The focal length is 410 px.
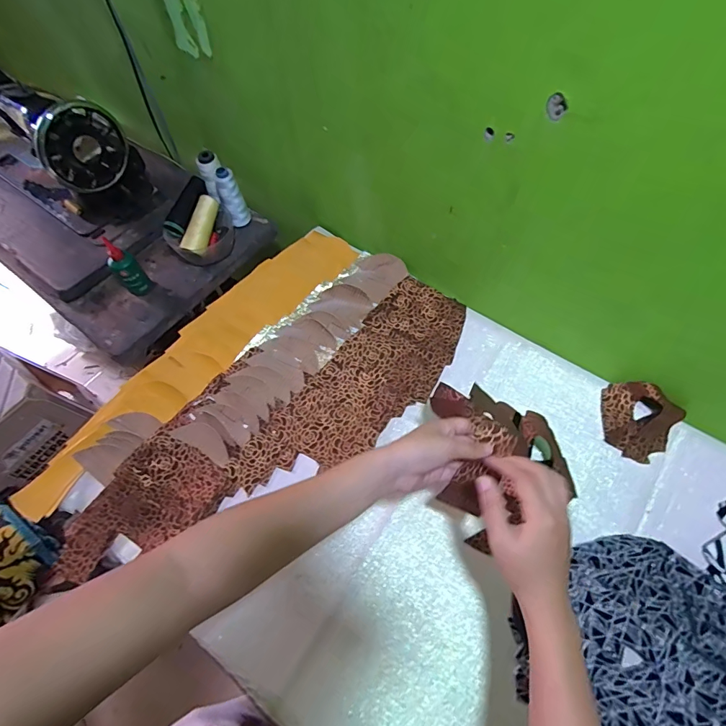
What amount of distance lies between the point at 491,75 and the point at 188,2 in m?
0.505

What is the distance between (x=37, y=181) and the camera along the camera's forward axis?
3.024ft

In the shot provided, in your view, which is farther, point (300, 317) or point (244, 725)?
point (300, 317)

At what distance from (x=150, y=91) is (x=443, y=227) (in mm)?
690

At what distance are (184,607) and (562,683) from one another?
27.7 cm

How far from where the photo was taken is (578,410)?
1.982 ft

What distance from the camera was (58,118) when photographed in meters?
0.650

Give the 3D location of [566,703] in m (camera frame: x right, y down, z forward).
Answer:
(0.144, 0.241, 0.290)

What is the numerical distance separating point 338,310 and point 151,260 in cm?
39.0

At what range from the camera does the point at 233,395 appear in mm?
628

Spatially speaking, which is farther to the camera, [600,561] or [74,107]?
[74,107]

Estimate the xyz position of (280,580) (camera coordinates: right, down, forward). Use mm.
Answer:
(-104, 274, 516)

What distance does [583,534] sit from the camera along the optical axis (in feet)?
1.676

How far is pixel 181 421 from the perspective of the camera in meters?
0.608

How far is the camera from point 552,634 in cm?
31.5

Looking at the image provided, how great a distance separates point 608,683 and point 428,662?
0.191m

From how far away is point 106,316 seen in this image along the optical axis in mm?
739

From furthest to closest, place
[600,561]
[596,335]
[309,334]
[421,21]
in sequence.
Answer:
[309,334], [596,335], [600,561], [421,21]

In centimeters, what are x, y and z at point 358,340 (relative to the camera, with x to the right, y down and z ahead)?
(-0.8, -3.7, 66.5)

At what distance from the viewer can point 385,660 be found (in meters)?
0.471

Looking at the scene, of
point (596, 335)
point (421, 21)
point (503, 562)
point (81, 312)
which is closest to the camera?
point (503, 562)

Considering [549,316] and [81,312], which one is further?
[81,312]

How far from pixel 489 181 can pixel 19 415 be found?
4.013 feet
